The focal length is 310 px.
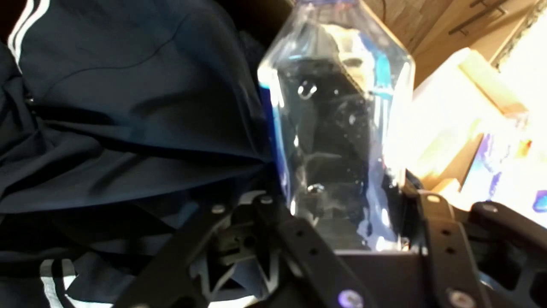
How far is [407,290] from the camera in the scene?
8.3 centimetres

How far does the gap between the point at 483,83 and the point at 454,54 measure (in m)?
0.057

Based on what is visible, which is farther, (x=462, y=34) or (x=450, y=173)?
(x=462, y=34)

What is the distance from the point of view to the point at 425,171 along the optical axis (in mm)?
449

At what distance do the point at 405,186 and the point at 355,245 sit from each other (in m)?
0.035

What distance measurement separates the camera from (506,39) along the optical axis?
0.517 m

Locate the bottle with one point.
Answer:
(333,141)

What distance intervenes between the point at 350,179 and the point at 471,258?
0.061m

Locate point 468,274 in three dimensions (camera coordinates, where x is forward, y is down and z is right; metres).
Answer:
(0.078, 0.030, 0.048)

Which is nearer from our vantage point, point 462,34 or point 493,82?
point 493,82

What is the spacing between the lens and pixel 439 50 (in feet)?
3.039

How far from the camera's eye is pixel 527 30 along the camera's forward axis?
46.1 centimetres

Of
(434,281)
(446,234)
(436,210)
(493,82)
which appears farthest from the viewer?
(493,82)

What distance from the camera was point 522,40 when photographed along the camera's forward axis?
0.458 m

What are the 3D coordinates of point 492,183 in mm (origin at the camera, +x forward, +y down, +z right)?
(447, 41, 310)

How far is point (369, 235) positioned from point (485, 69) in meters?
0.401

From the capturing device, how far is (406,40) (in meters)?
1.335

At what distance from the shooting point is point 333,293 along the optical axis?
0.071m
